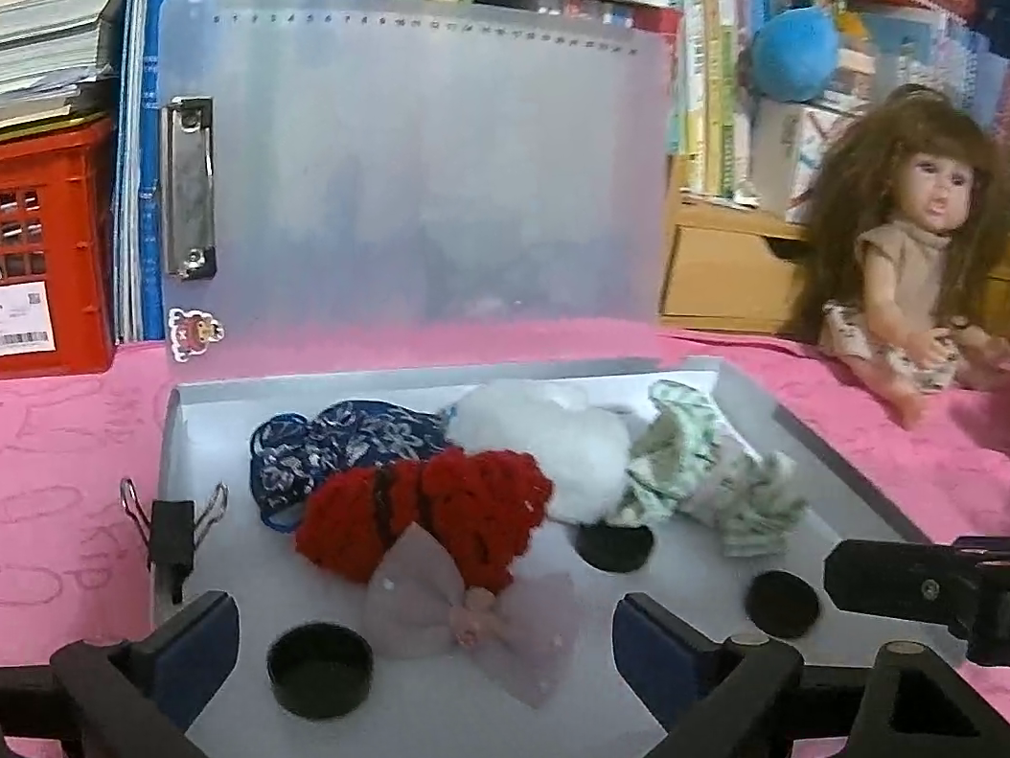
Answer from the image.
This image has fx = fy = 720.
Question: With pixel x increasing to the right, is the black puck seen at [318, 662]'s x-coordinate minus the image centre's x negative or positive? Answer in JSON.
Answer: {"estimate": "negative"}

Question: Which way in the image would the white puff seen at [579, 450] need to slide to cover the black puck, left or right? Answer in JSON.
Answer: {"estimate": "left"}

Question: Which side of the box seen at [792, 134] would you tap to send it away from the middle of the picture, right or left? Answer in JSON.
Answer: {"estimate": "left"}

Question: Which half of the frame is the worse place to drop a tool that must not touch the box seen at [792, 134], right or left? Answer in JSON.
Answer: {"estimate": "right"}

